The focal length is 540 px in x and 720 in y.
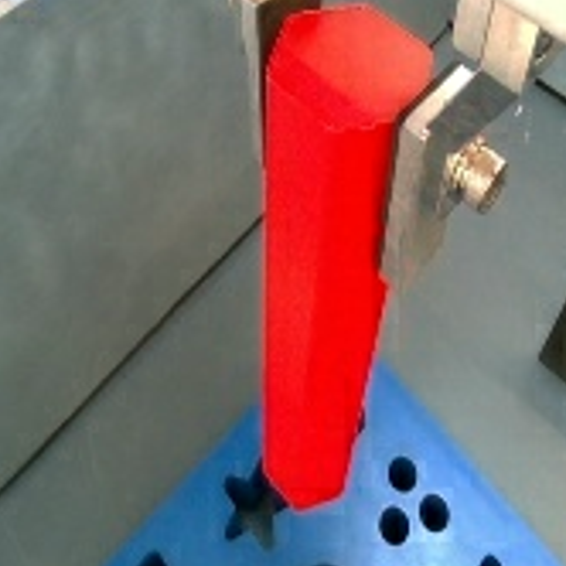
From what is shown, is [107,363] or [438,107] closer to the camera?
[438,107]

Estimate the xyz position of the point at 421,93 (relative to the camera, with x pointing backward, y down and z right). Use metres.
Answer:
(-0.121, -0.032, 0.031)

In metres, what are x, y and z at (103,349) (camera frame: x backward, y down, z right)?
(-0.434, 0.040, -0.143)

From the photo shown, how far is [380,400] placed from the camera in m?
0.366

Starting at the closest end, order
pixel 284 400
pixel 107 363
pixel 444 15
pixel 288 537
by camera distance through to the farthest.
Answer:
pixel 284 400 < pixel 288 537 < pixel 107 363 < pixel 444 15

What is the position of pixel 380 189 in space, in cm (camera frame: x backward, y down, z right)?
(-13.1, -1.7, 2.4)

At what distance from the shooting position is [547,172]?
0.520 m

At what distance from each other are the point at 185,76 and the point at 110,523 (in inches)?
10.39

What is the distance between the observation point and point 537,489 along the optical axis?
0.379 metres

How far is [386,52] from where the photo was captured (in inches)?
5.23

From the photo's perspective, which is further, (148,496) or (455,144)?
(148,496)

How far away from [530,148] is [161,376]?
1.307 ft

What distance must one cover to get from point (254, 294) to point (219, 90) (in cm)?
13.5

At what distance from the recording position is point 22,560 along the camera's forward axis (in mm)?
380

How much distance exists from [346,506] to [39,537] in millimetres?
224

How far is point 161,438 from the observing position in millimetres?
416

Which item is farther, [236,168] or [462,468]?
[236,168]

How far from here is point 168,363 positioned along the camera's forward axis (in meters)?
0.447

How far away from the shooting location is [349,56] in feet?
0.430

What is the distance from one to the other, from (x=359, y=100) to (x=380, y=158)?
0.036 feet

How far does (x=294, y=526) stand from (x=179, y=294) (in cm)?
20.2

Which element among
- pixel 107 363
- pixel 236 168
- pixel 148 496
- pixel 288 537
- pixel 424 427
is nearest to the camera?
pixel 288 537

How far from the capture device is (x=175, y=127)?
0.438 meters
